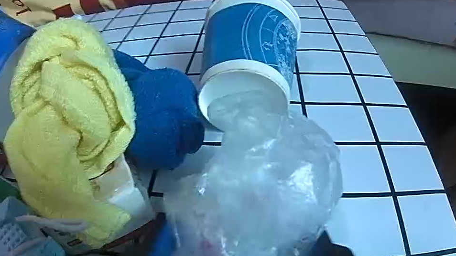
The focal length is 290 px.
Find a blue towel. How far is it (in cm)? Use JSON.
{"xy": [161, 116], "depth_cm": 14.4}
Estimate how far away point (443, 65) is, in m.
0.461
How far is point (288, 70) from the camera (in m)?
0.165
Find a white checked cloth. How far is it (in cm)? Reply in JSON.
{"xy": [376, 150], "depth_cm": 16.9}
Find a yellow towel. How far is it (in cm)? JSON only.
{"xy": [70, 121], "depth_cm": 10.9}
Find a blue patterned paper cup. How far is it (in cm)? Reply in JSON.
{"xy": [252, 45], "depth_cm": 15.8}
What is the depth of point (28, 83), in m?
0.114
